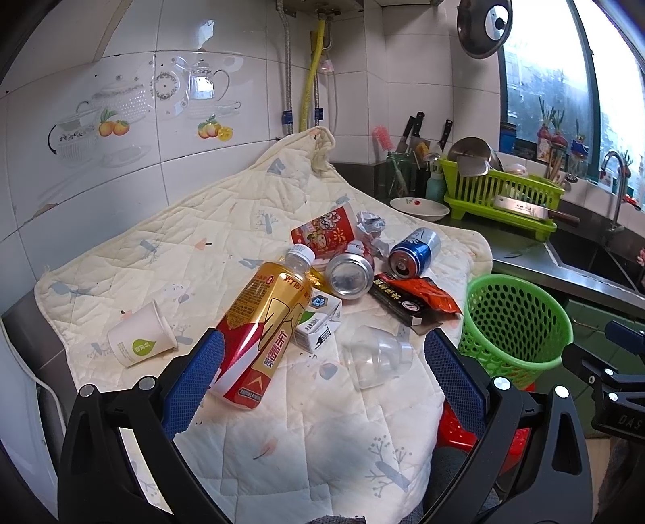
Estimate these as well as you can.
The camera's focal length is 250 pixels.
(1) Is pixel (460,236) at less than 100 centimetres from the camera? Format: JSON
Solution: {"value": true}
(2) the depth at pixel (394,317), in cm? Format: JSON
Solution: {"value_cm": 32.4}
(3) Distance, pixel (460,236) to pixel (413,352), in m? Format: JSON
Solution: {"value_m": 0.374}
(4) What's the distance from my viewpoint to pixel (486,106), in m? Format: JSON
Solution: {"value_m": 0.671}
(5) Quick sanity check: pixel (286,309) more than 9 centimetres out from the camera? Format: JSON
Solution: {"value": true}
